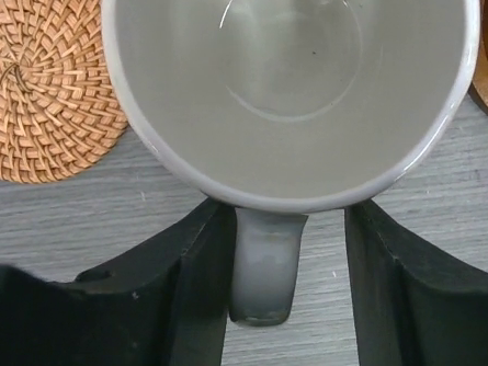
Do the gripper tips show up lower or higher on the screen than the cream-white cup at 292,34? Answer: lower
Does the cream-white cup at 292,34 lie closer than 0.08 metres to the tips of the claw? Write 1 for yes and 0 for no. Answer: 1
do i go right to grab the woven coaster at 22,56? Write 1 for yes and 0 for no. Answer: 0
